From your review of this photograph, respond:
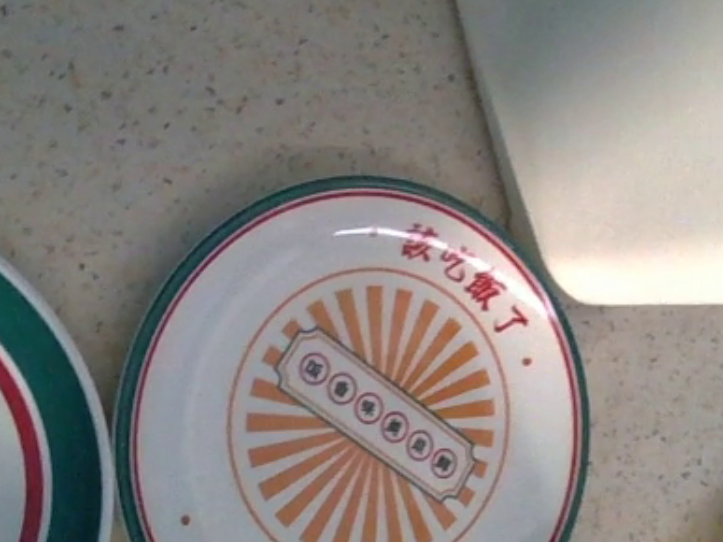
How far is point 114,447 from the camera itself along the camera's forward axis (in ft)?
0.70

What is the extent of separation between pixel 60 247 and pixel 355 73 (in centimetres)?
12.6

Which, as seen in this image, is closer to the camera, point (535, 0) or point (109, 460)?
point (109, 460)

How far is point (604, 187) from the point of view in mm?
257

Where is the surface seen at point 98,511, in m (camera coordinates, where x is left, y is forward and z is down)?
(0.079, 0.207, 0.072)

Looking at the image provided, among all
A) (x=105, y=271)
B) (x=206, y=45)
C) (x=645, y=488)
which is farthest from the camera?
(x=645, y=488)

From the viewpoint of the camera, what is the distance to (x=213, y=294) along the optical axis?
239 millimetres

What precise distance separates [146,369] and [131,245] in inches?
1.68

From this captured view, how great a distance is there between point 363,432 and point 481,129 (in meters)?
0.13

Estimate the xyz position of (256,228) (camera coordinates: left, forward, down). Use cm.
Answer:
(3.5, 24.3, -1.4)

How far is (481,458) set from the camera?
280 millimetres

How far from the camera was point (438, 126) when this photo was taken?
0.961ft

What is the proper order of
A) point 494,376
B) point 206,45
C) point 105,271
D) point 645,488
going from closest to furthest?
point 105,271 → point 206,45 → point 494,376 → point 645,488

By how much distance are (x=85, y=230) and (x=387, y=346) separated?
0.372ft

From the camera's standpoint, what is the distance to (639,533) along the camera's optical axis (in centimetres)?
31.6

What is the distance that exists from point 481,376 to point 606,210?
7.6cm

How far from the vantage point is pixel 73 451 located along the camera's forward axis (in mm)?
209

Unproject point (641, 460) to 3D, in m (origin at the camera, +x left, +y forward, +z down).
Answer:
(-0.121, 0.321, 0.083)

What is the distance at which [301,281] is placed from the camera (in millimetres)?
253

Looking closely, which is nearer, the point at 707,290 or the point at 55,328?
the point at 55,328

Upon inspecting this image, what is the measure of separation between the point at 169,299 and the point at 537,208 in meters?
0.14

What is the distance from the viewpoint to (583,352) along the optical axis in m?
0.31

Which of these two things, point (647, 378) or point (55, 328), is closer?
point (55, 328)
